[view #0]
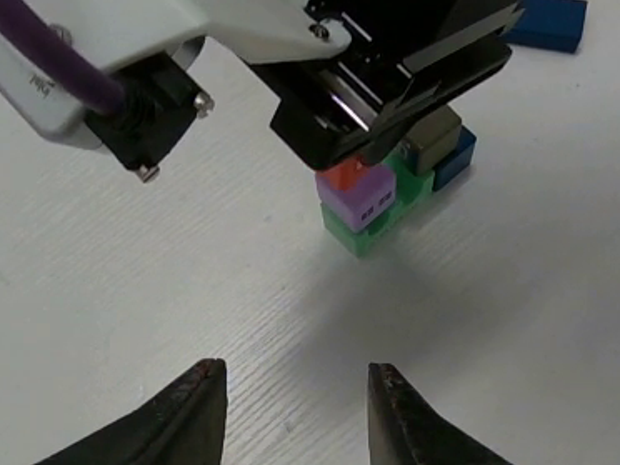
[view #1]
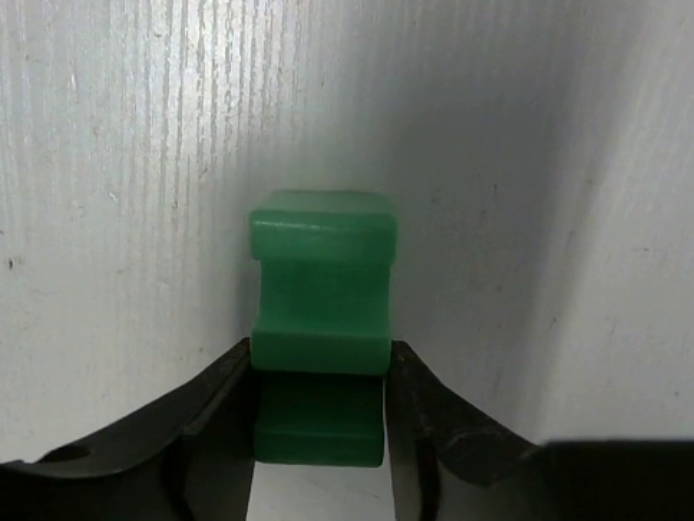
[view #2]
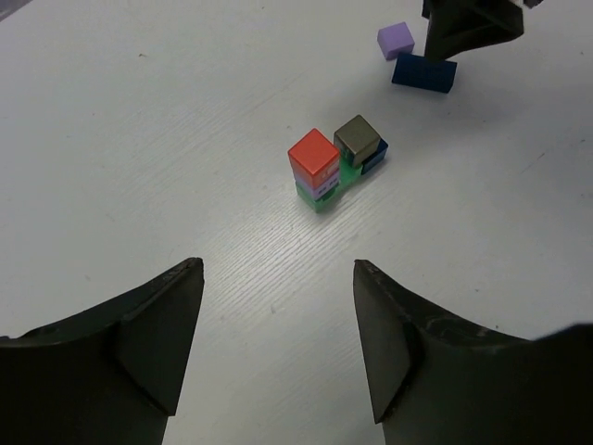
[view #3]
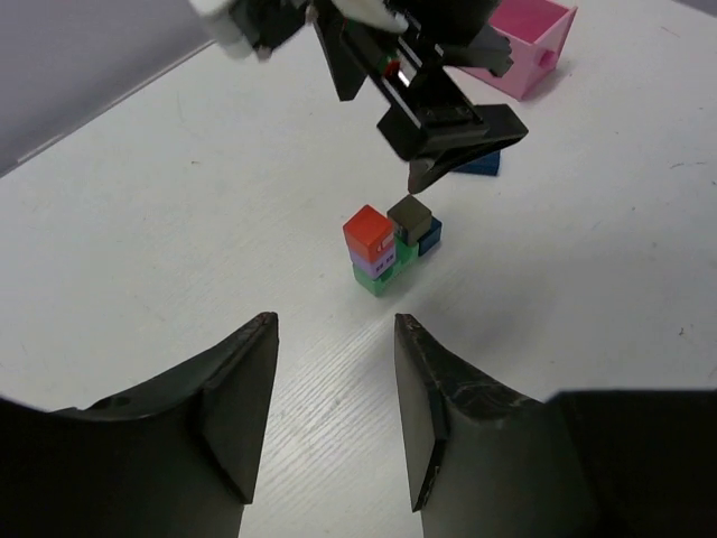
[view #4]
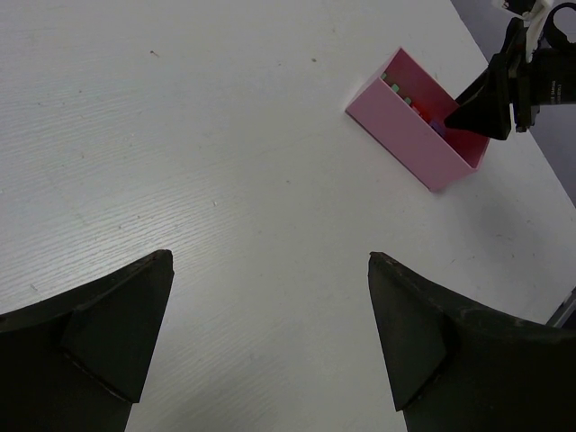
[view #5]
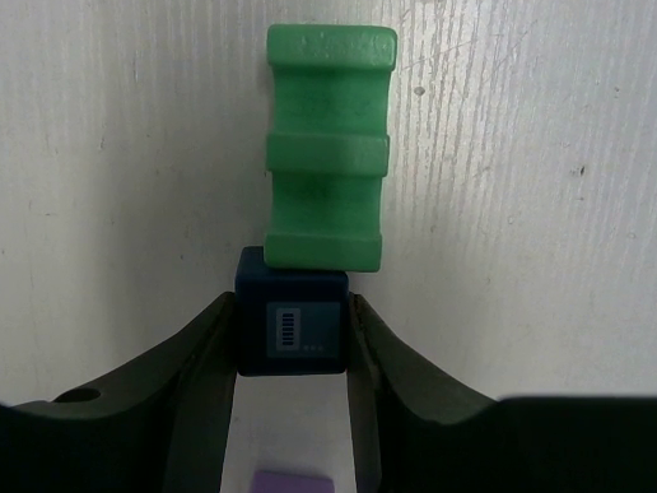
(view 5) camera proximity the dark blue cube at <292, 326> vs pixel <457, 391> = pixel <457, 391>
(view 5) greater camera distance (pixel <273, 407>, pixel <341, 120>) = pixel <273, 407>
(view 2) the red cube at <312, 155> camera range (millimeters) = 277
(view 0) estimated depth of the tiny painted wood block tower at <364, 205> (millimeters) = 326
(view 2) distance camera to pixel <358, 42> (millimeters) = 399
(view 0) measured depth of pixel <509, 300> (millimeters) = 358
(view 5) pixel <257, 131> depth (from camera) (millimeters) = 148
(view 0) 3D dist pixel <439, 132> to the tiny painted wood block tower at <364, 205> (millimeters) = 54
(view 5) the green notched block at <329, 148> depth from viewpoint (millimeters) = 122
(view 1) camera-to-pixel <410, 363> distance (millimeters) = 121
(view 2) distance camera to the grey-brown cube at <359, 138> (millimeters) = 309
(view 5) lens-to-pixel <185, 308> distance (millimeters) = 164
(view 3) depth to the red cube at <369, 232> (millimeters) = 347
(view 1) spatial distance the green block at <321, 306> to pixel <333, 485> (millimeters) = 78
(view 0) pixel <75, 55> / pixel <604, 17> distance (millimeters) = 382
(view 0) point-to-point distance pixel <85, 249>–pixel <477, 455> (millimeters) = 348
